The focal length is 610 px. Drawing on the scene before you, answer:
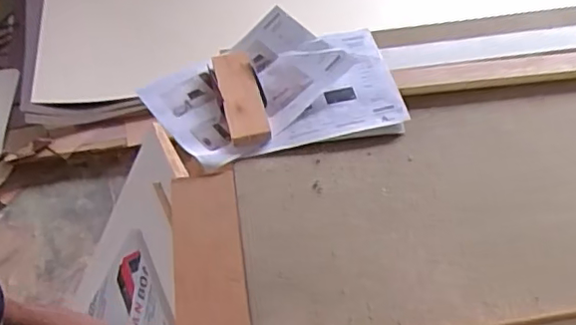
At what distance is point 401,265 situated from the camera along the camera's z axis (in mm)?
765

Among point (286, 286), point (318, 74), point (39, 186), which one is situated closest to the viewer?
point (286, 286)

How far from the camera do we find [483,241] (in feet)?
2.577

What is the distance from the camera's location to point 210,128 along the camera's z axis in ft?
3.005

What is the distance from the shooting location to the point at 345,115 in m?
0.907

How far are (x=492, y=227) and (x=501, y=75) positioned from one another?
0.273 metres

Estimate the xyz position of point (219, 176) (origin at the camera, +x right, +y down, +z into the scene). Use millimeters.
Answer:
(-96, 20, 861)

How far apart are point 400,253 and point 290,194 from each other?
167 millimetres

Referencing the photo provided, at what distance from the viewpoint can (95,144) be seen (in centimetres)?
186.6

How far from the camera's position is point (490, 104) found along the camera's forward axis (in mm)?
934

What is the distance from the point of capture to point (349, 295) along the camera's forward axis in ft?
2.411

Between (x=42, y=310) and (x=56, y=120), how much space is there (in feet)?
4.917

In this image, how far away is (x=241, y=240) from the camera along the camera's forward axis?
2.569 feet

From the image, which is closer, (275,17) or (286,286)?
(286,286)

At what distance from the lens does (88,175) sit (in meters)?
1.862

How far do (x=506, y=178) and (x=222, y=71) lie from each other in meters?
0.453

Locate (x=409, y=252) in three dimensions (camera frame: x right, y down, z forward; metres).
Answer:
(0.154, 0.115, 0.776)

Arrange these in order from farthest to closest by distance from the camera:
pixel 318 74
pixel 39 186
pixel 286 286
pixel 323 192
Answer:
pixel 39 186 → pixel 318 74 → pixel 323 192 → pixel 286 286

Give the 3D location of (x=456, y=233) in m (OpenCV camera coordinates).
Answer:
(0.219, 0.093, 0.794)

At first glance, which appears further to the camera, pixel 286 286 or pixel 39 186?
pixel 39 186

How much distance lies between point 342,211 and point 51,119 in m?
1.340

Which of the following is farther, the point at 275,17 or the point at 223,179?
the point at 275,17

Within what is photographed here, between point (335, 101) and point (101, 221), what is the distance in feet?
3.394
